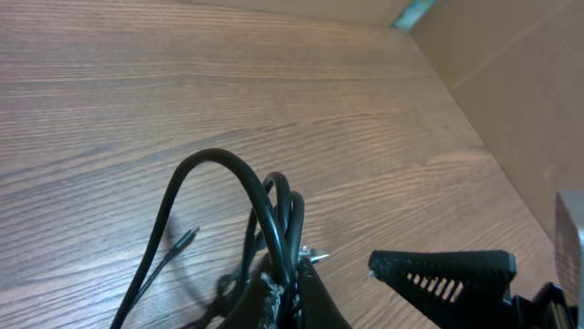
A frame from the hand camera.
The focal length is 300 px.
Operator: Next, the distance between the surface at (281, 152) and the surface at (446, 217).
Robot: 32 centimeters
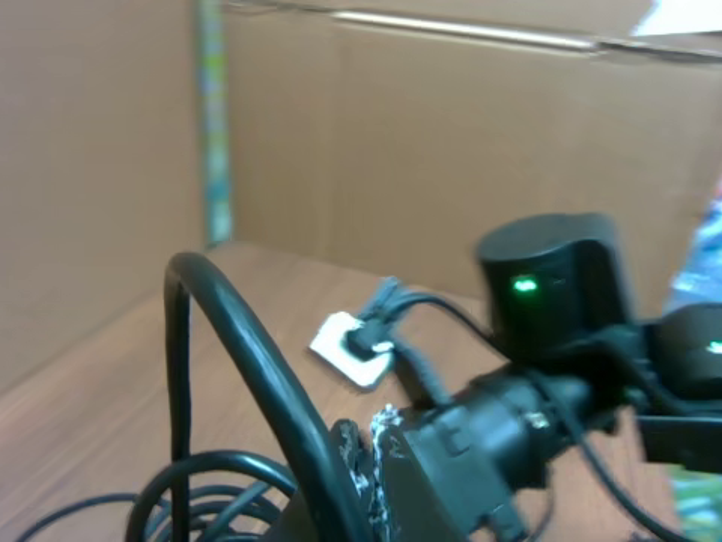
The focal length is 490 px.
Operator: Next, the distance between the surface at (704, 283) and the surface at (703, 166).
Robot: 20 centimeters
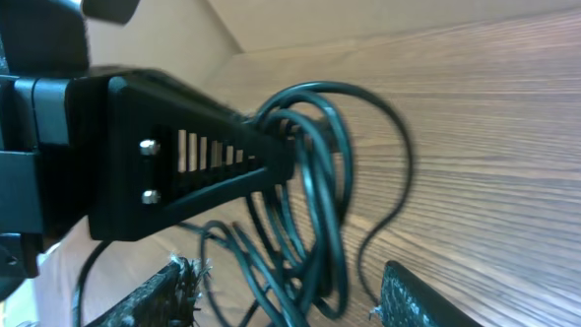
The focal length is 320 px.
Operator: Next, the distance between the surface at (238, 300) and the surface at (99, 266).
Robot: 39 centimeters
